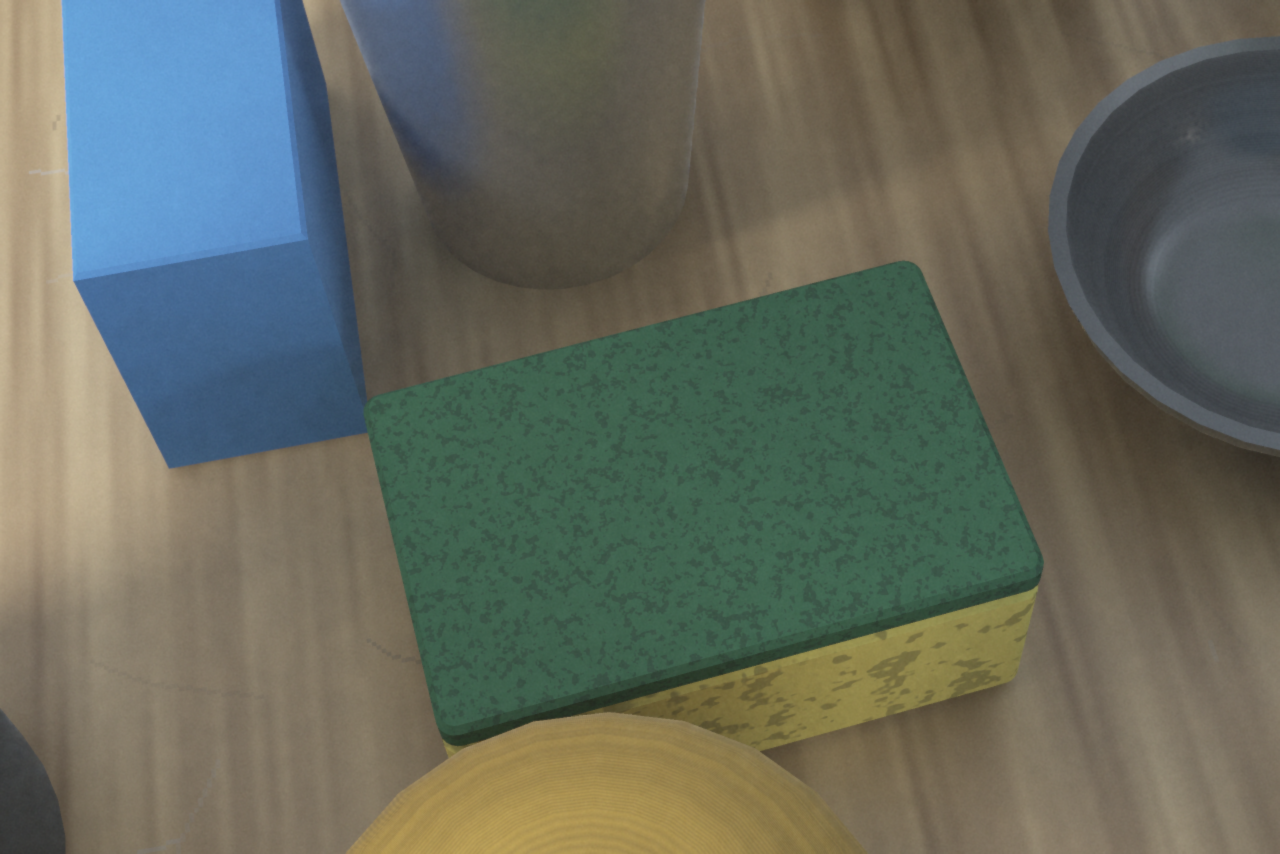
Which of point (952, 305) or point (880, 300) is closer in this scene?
point (880, 300)

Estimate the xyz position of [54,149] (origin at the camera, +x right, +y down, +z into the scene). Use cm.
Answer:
(-11.4, -5.4, 39.5)

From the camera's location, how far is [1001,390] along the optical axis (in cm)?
35.5

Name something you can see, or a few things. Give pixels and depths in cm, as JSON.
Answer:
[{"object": "box", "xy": [212, 222], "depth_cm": 31.0}]

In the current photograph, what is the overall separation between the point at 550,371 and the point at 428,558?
1.43 inches

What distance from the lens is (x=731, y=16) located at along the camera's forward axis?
1.322ft

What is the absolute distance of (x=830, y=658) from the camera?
298mm

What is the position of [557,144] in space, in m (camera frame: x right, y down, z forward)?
(-0.013, -0.046, 0.330)

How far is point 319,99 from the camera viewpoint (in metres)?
0.376

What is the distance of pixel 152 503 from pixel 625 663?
4.19 inches

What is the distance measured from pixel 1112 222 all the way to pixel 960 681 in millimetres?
93

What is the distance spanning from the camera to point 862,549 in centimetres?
29.6

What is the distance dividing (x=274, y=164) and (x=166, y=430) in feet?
0.184

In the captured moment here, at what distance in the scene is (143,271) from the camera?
1.010 ft

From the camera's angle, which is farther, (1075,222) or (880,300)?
(1075,222)

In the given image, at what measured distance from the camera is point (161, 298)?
0.314 meters

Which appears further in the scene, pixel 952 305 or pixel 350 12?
pixel 952 305

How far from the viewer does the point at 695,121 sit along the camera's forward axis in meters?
0.390
